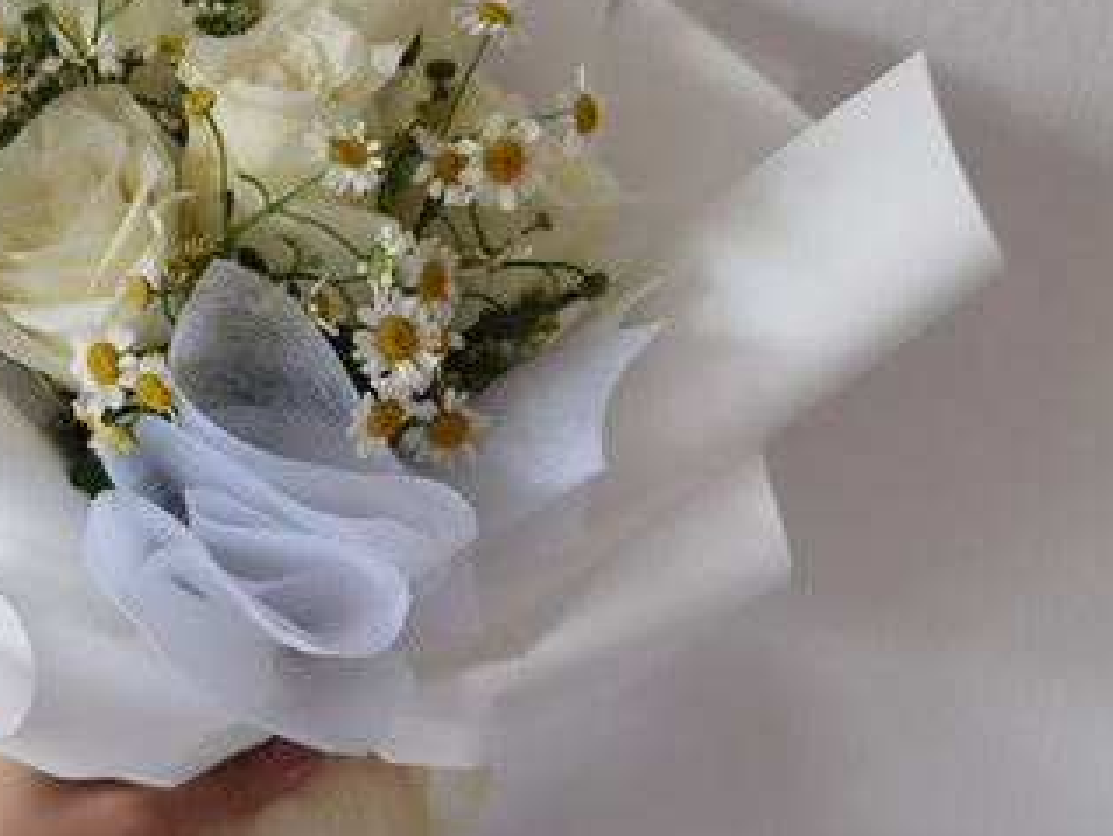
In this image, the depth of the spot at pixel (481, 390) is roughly 0.767 metres.
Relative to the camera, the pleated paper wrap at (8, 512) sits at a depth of 0.760 metres.
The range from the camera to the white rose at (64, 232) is 0.723 metres.
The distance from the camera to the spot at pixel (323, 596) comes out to 0.734 metres.
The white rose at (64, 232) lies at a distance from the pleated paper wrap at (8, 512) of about 0.078 metres.
